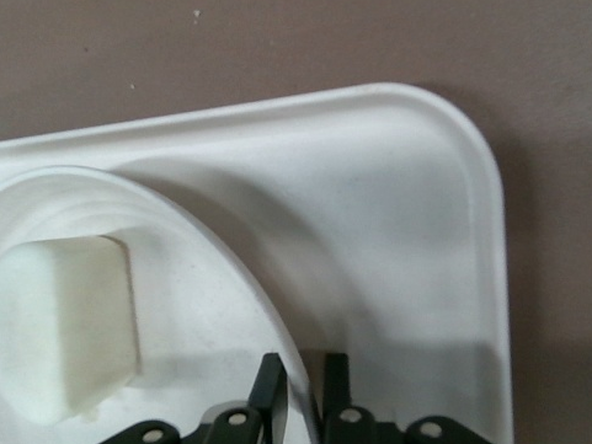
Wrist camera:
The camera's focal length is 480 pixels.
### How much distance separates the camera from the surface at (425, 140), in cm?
The depth is 13.8 cm.

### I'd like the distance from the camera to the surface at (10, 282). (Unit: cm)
Maybe 16.4 cm.

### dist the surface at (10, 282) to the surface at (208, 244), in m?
I get 0.067 m.

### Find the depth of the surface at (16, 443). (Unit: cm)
It's roughly 22.3 cm from the lens.

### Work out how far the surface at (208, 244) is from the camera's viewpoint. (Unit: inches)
6.1 in or so.

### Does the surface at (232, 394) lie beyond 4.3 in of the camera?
Yes

